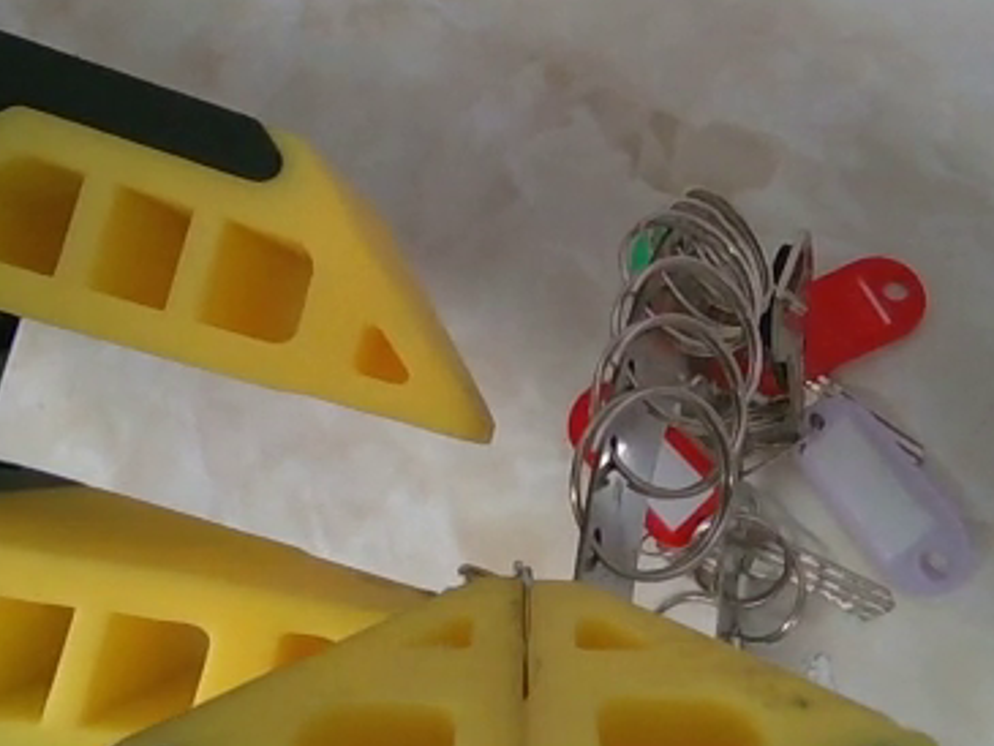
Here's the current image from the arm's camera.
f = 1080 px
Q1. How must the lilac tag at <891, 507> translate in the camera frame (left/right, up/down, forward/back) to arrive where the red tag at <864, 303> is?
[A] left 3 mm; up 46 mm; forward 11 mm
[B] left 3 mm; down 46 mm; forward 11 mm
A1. A

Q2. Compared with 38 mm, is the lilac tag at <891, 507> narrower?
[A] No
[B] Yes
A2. B

